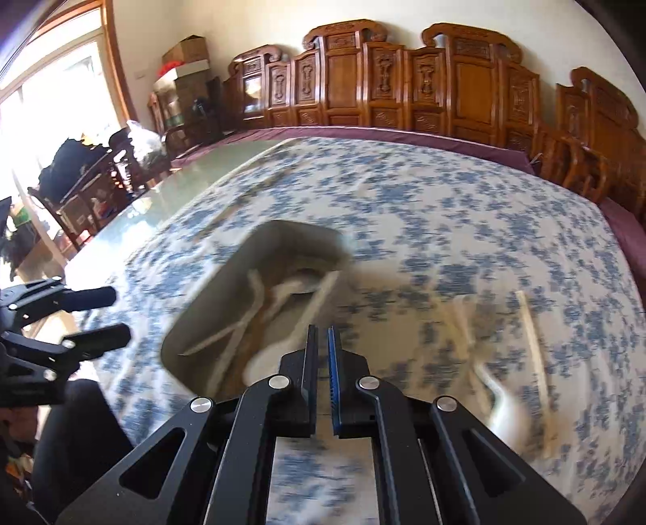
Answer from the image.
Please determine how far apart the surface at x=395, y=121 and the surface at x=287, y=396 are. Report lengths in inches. Around 53.4 in
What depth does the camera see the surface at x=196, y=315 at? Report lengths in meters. Around 0.226 m
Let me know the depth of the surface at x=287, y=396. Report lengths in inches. Around 3.0 in
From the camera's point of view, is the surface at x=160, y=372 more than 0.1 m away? Yes
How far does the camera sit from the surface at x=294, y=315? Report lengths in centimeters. Around 25.6 cm
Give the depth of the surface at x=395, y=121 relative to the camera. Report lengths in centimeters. Around 107.7 cm
